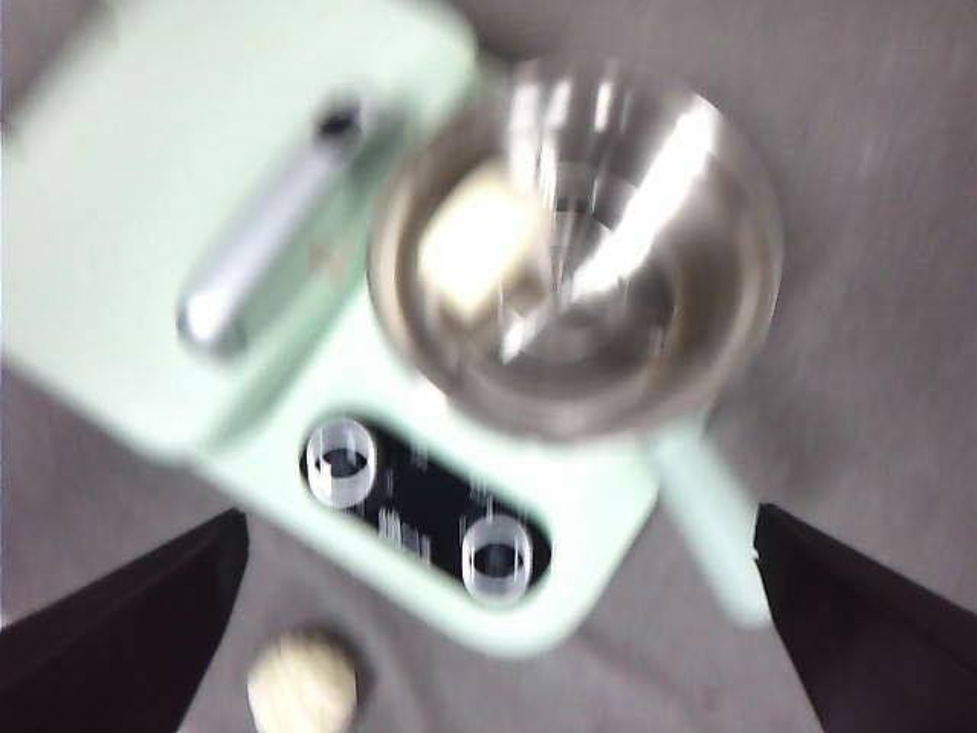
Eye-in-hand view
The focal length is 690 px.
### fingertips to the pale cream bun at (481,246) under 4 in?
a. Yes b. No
b. No

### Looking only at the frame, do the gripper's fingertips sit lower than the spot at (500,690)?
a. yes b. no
b. no

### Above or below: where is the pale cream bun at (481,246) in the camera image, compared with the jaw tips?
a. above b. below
a. above

